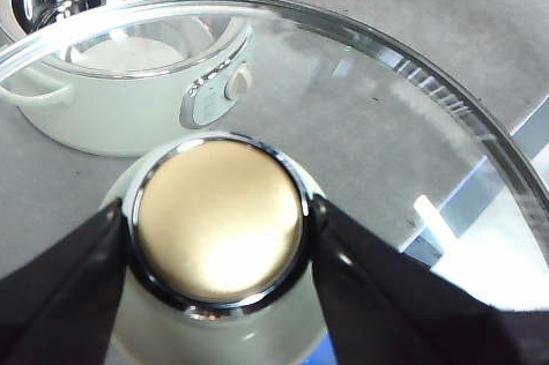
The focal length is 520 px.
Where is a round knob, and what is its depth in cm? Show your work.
Pixel: (221, 205)
Edges: (138, 221), (301, 221)
Size in pixels = 301 - 138 = 163 px
Physical size: about 3.5 cm
Depth = focal length * physical size / size in pixels = 520 * 3.5 / 163 = 11.2 cm
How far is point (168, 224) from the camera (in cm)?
11.1
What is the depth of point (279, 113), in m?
0.570
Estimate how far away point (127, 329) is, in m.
0.121
